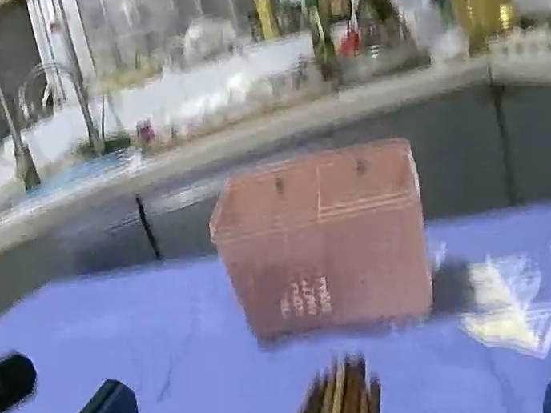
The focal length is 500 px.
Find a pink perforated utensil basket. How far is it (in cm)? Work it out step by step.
Position in the image: (317, 238)
Endpoints: (218, 253), (423, 226)
Apparent size = √((423 − 218)² + (253 − 226)²) = 207 px
True size ≈ 15.7 cm
Depth = focal length × true size / apparent size = 500 × 15.7 / 207 = 37.9 cm
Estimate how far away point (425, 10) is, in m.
1.186
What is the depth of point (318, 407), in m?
0.318
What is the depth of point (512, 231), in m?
0.494
